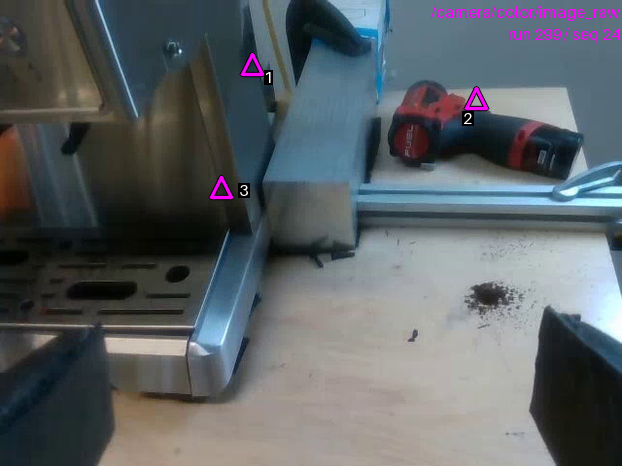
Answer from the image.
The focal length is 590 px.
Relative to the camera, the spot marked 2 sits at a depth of 76.2cm.
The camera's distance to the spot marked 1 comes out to 50.9cm.
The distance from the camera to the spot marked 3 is 48.3cm.
